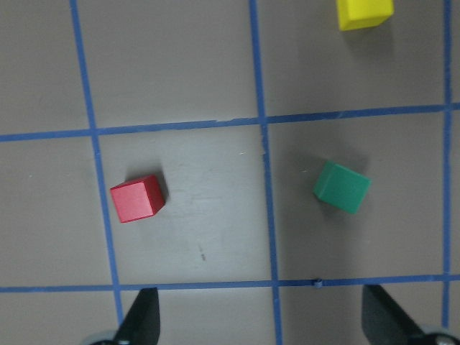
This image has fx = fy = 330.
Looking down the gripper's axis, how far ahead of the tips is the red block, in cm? The red block is 26.9 centimetres ahead.
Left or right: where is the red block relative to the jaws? From what I can see, left.
